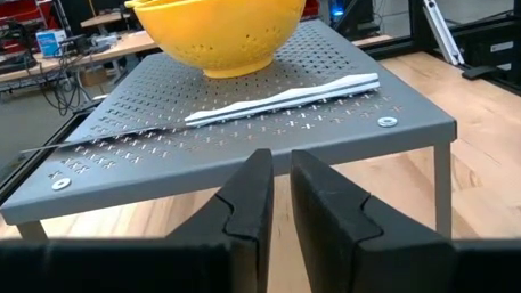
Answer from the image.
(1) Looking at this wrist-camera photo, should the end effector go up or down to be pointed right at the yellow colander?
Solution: up
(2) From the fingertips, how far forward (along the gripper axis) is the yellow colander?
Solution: 6.6 inches
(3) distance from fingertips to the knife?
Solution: 5.1 inches
